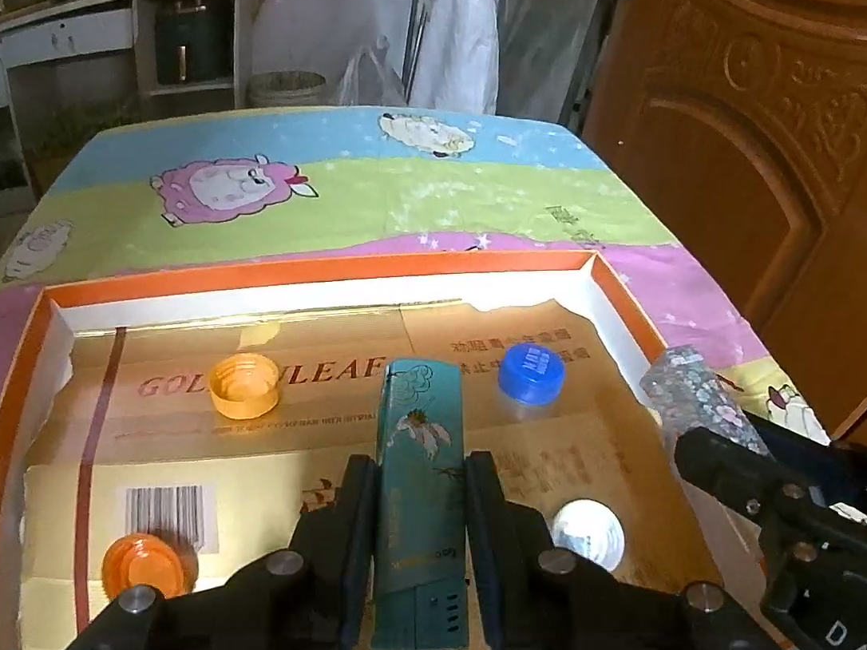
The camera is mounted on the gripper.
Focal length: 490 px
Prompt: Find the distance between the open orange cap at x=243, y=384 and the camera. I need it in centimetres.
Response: 19 centimetres.

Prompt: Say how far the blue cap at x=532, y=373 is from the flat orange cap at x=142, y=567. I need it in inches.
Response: 7 inches.

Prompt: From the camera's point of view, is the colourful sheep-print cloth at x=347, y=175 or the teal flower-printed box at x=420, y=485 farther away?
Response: The colourful sheep-print cloth.

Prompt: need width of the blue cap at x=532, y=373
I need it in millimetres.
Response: 31 millimetres.

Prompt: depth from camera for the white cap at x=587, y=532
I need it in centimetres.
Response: 16 centimetres.

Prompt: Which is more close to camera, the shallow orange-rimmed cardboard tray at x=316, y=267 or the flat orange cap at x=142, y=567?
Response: The flat orange cap.

